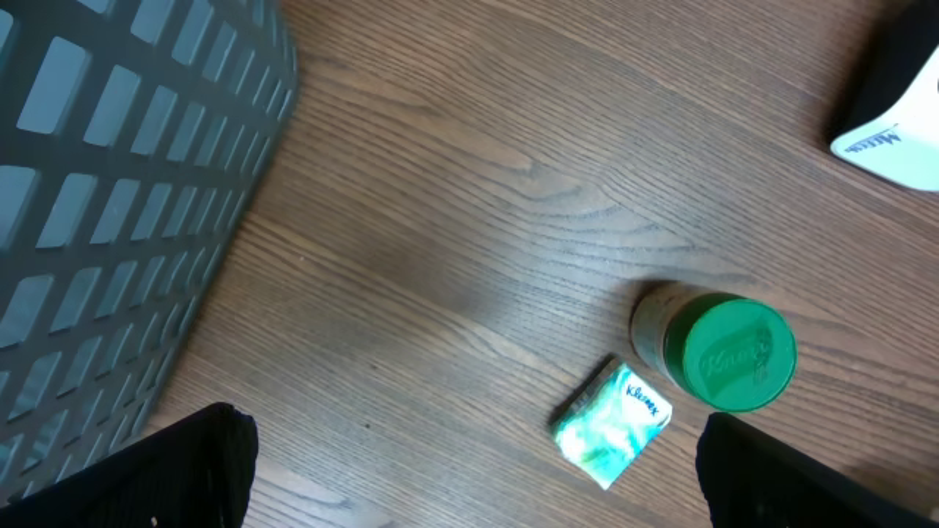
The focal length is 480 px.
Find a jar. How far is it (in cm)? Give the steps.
Location: (712, 338)
Opposite edges: (689, 391), (737, 295)
Size in pixels = sqrt((737 - 689)**2 + (391 - 295)**2) = 107 px
True size ~ 6.0 cm
Depth = focal length * true size / size in pixels = 480 * 6.0 / 107 = 26.9 cm
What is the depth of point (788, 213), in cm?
34.3
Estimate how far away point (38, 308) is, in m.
0.158
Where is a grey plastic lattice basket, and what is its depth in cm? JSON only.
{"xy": [148, 82], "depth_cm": 16.1}
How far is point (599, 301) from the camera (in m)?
0.346
